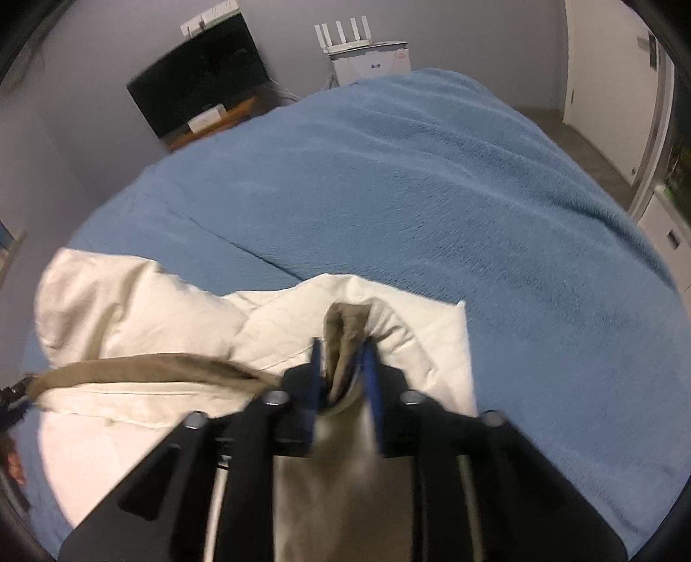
1. Distance of the bed cover @ (x=475, y=195) from the lens, in m? Reply in plain English. Not visible? Then just say 'n/a'.
Estimated at 0.232 meters.
2. In this picture, how far from the camera is the dark screen, in m? Reply in plain English. Not visible? Then just say 'n/a'.
The dark screen sits about 0.880 meters away.
